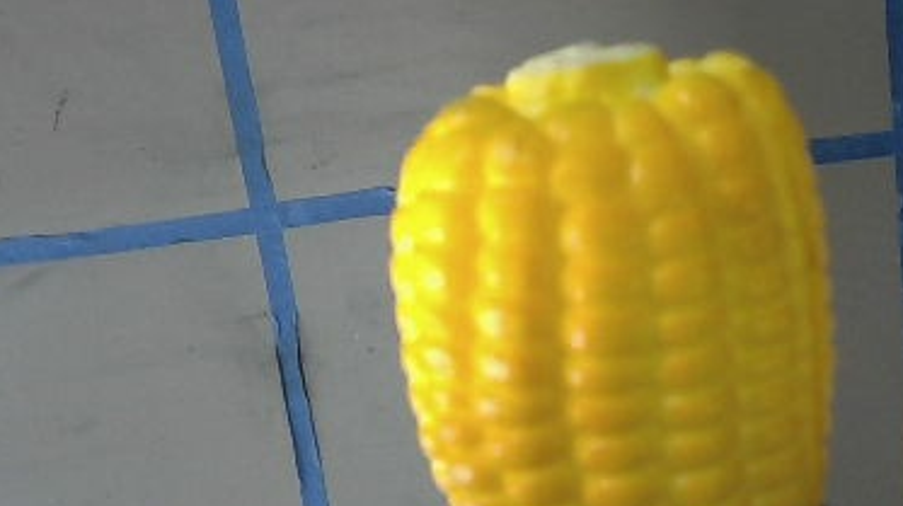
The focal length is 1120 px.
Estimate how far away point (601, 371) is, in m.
0.109
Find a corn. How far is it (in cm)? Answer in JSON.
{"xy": [616, 328], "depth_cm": 10.8}
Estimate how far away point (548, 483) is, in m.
0.113
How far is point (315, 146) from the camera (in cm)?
41.7
